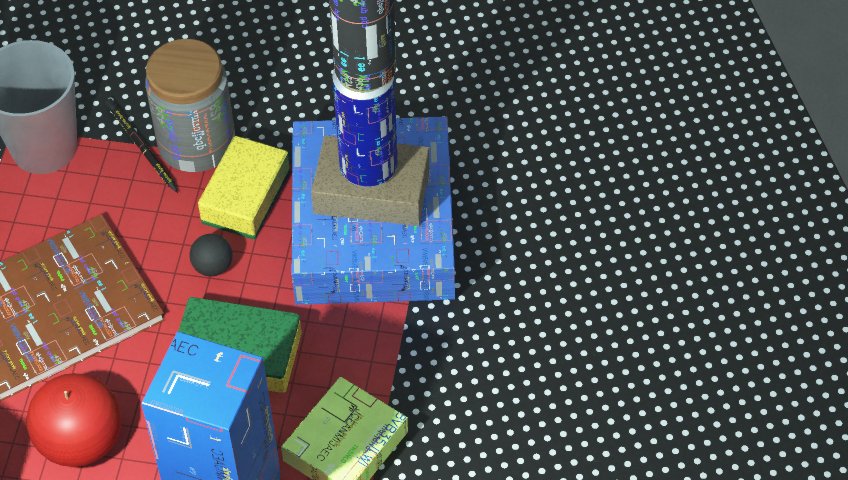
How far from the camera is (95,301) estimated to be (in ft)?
6.026

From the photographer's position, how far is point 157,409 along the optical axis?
5.115 ft

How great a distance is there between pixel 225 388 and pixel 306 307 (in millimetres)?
288

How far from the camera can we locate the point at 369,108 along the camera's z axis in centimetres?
171.7

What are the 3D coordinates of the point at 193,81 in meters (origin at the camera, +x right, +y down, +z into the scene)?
(-0.212, -0.146, 1.846)

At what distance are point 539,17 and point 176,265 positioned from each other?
18.18 inches

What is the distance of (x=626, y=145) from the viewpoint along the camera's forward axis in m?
1.948

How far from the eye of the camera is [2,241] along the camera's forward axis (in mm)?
1892

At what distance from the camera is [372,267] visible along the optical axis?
1.807m

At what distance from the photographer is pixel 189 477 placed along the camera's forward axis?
164.0cm

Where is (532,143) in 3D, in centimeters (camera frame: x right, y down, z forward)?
(10.6, -9.4, 195.0)

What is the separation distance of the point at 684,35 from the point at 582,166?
0.198m

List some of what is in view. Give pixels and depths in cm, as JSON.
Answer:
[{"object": "cup", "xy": [32, 90], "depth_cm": 193.6}, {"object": "box", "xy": [375, 200], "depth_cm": 180.8}]

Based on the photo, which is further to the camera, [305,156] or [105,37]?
[105,37]

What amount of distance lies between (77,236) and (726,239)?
0.609m

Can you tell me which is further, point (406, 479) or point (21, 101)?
point (21, 101)

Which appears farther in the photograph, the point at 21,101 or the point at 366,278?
the point at 21,101

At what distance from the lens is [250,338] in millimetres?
1790
